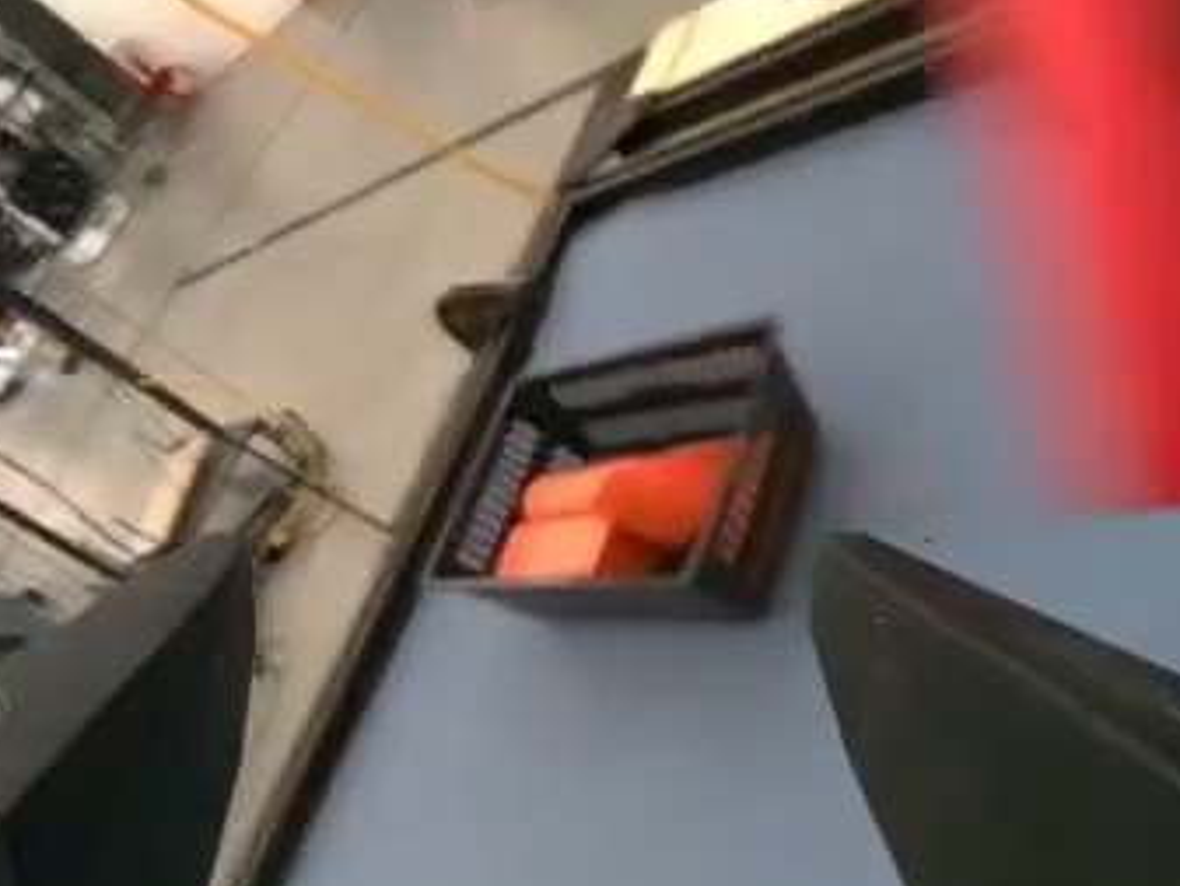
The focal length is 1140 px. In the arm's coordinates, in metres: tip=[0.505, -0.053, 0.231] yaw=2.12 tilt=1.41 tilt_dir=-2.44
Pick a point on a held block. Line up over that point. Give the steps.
Held block: pixel (1153, 145)
Where the gripper would land: below the picture
Offset right in the picture ≈ 0.068 m
Offset up in the picture ≈ 0.017 m
Picture right, in the arm's axes = (cos(yaw), sin(yaw)) = (cos(2.12), sin(2.12)) = (-0.522, 0.853)
Picture up, in the arm's axes = (-sin(yaw), cos(yaw)) = (-0.853, -0.522)
Move = offset right * picture right + offset up * picture up = 0.068 * (-0.522, 0.853) + 0.017 * (-0.853, -0.522) = (-0.050, 0.049) m
New position = tip + move = (0.505, -0.053) + (-0.050, 0.049) = (0.455, -0.004) m
Distance to move = sqrt((-0.050)^2 + 0.049^2) = 0.070 m
Lined up already (within 0.02 m)? 0.070 >= 0.02, so no
